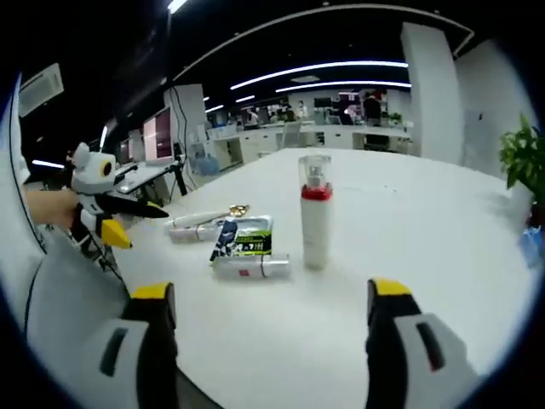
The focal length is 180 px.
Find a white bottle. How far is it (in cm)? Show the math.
Pixel: (317, 187)
Edges: (301, 212), (331, 211)
Span in pixels = sqrt((331 - 301)**2 + (212 - 211)**2) = 30 px
Real span ~ 3.8 cm
Depth = focal length * real span / span in pixels = 180 * 3.8 / 30 = 22.8 cm
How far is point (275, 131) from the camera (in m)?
2.721
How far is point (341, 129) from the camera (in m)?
2.232
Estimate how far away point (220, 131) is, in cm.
345.6
